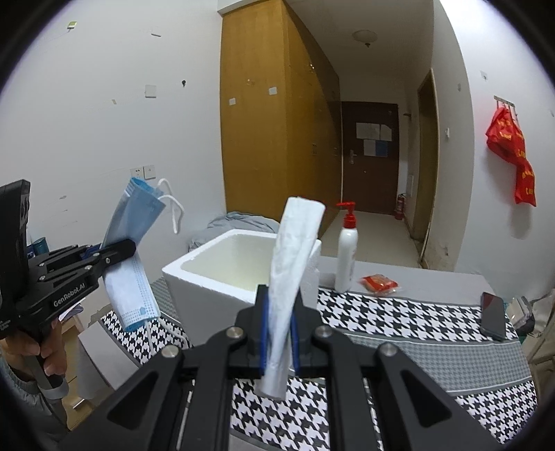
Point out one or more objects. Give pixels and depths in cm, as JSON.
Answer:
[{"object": "mask", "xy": [130, 286], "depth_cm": 15.5}]

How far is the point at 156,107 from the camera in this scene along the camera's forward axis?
38.63 inches

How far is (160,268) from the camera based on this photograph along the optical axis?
1248 millimetres

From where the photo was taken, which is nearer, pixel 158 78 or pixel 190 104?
pixel 158 78

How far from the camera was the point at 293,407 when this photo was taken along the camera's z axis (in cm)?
21.7

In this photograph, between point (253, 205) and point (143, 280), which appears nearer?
point (143, 280)

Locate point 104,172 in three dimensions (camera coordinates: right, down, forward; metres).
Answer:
(-0.908, -0.332, 0.801)

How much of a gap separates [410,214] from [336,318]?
117.97 inches

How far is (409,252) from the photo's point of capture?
216.9cm

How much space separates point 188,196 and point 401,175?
3.437 m

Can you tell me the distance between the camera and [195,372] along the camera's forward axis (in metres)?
0.061

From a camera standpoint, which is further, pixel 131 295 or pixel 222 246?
pixel 222 246

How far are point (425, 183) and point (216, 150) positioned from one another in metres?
2.450

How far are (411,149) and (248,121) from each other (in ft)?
8.673

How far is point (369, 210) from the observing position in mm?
3689

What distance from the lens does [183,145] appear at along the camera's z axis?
1.266 meters

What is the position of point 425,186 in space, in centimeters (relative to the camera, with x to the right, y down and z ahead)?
(188.0, -62.9, 218.2)

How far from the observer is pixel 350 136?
132.17 inches
